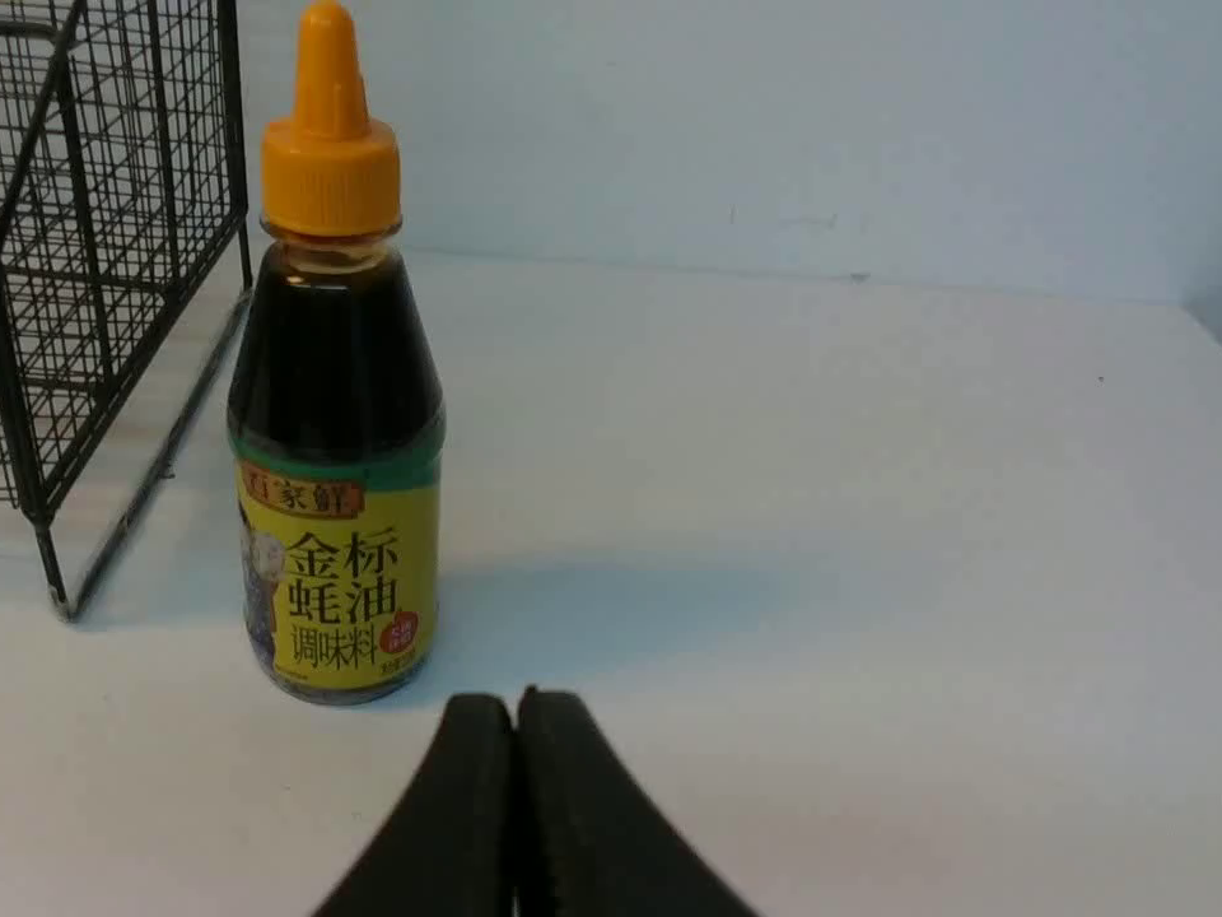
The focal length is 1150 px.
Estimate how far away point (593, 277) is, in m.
0.586
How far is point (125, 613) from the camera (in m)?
0.396
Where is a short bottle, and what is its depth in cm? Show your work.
Location: (337, 420)
Edges: (238, 353), (430, 353)
Span in the image = 430 - 238 = 192 px
True span: about 5.0 cm
Depth = focal length * true span / span in the image = 1150 * 5.0 / 192 = 29.9 cm
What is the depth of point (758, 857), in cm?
32.9
